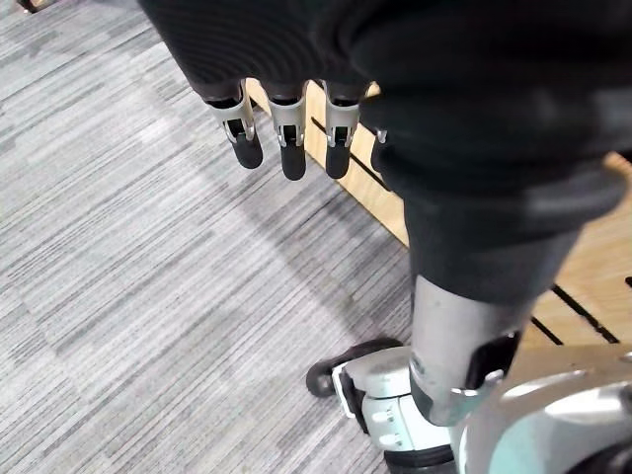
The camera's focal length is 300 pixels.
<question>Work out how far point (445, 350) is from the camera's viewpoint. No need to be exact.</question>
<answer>About 87 mm from the camera.</answer>
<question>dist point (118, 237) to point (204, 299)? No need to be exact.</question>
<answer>approx 248 mm</answer>
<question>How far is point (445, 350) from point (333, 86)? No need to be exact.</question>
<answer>It's about 111 mm.</answer>
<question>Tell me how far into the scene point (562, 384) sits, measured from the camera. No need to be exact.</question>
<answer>Estimated at 147 mm.</answer>
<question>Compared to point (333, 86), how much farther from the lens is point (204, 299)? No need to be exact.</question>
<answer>Roughly 504 mm farther from the camera.</answer>
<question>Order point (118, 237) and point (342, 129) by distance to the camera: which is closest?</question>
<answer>Point (342, 129) is closer to the camera.</answer>
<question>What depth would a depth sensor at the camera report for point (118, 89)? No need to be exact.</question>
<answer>It's about 818 mm away.</answer>
